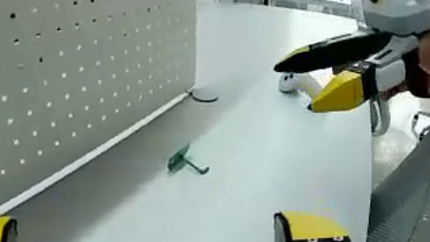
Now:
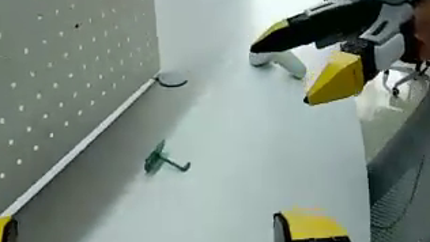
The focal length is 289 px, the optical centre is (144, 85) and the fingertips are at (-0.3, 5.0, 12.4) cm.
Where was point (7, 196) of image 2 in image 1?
[23, 182]
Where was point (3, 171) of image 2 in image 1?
[24, 158]
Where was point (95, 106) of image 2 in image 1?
[122, 113]
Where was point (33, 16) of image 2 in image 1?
[88, 20]
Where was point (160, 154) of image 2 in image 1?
[184, 156]
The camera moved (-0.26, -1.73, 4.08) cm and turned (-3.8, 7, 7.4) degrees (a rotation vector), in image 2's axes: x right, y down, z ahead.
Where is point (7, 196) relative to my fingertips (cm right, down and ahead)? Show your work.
In image 1: (23, 182)
Lens distortion: too large to triangulate
Estimated depth: about 26.5 cm
Right of the camera: about -14.5 cm
Down from the camera: about 11.7 cm
From the fingertips = (right, down, depth) - fingertips = (-14.5, 11.7, 26.5) - (-0.3, 5.0, 12.4) = (-14.2, 6.7, 14.1) cm
If I closed now, would that point be between the fingertips? no
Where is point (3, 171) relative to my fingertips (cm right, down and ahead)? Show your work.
In image 1: (24, 158)
Lens distortion: too large to triangulate
Estimated depth: about 26.0 cm
Right of the camera: about -14.3 cm
Down from the camera: about 8.8 cm
From the fingertips = (right, down, depth) - fingertips = (-14.3, 8.8, 26.0) - (-0.3, 5.0, 12.4) = (-14.0, 3.8, 13.6) cm
If I closed now, would that point be between the fingertips? no
